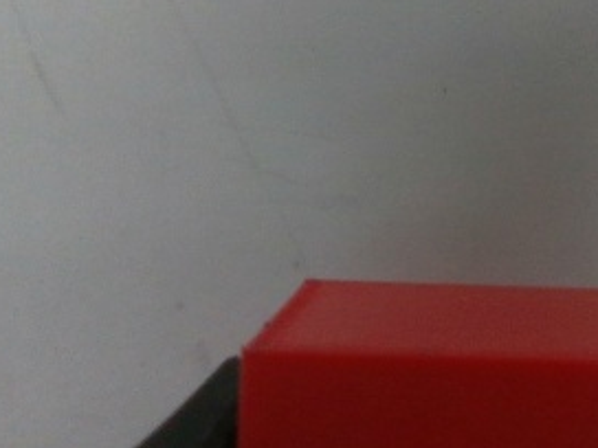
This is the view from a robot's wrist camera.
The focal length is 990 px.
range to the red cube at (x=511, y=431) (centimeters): 9.7
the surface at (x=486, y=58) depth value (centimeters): 17.2
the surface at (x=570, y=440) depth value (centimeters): 9.6
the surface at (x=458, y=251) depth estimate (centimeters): 17.3
